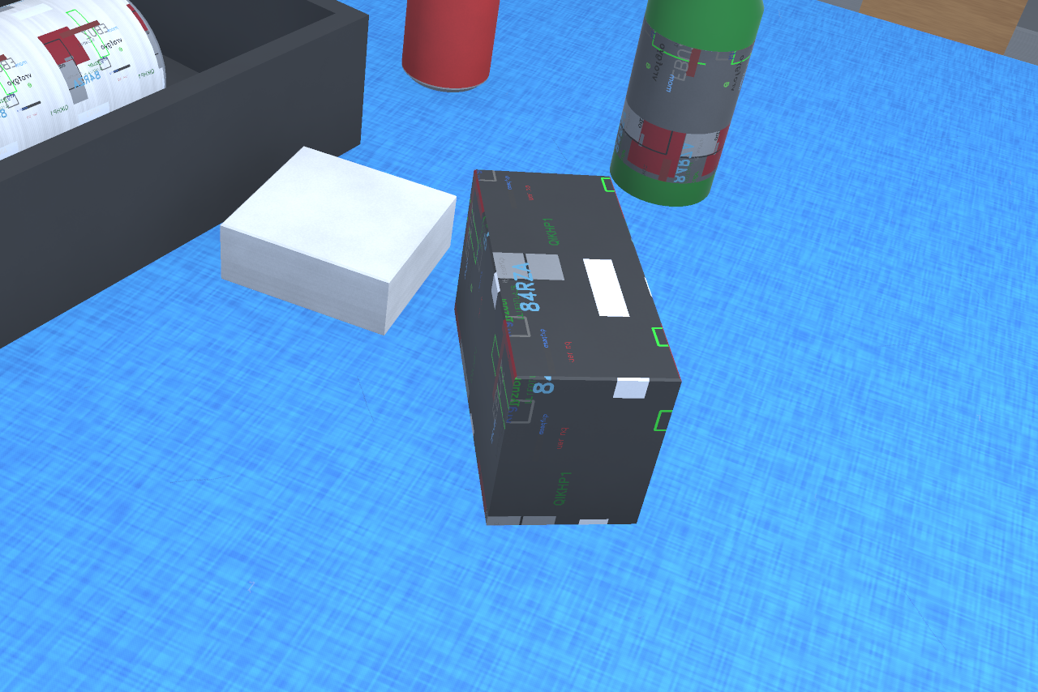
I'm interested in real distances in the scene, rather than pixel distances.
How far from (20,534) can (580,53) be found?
1.578 feet

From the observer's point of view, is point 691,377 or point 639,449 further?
point 691,377

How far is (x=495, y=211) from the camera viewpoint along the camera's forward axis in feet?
1.531

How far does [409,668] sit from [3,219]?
0.756 feet

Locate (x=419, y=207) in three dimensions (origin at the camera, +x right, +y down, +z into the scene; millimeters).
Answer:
(-46, -64, 542)

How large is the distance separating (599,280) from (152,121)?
0.203 m

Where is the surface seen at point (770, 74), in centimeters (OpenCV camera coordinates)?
(16.6, -17.9, 77.3)

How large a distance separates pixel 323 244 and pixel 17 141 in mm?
143

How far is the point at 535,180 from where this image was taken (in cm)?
48.9

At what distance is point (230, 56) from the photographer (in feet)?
2.101

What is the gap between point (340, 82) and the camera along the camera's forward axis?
59.3cm

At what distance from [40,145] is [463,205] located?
21.6 centimetres

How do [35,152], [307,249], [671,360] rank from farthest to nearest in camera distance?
1. [307,249]
2. [35,152]
3. [671,360]

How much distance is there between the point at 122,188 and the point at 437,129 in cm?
21.2

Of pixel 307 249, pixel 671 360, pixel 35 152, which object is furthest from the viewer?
pixel 307 249

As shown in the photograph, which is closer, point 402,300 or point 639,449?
point 639,449

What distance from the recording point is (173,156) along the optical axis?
51.2cm

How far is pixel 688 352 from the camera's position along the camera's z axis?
0.540 m

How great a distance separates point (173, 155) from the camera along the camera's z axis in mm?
512

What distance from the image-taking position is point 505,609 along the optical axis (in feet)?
1.363

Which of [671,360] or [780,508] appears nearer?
[671,360]

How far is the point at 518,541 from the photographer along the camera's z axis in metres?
0.440

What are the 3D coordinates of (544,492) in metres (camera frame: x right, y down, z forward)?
(0.009, 0.054, 0.434)
